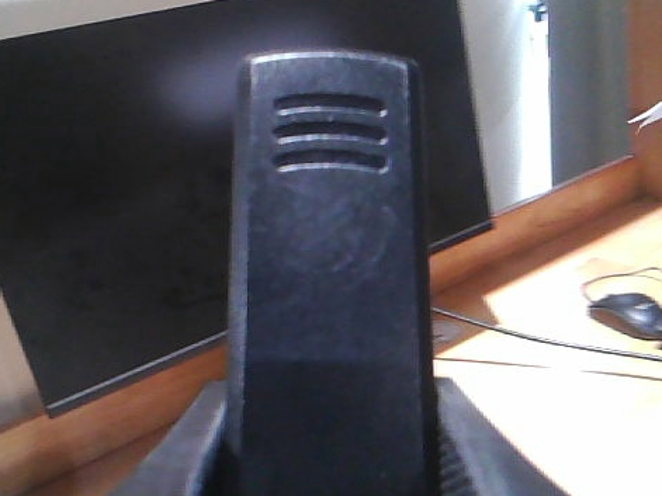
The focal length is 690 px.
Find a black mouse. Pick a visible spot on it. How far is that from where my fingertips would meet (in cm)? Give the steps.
Where the fingertips would meet: at (328, 428), depth ~ 12.0 cm
Black mouse: at (628, 312), depth ~ 86.0 cm
Forward = object depth - fingertip depth = 86.0 - 12.0 = 74.0 cm
Right of the fingertips ~ 37.0 cm
Down from the fingertips ~ 4.1 cm
Total distance = sqrt(forward**2 + right**2 + down**2) = sqrt(74.0**2 + 37.0**2 + 4.1**2) = 82.8 cm
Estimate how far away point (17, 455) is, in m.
0.767
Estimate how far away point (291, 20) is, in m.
0.667
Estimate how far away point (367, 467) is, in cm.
8.7
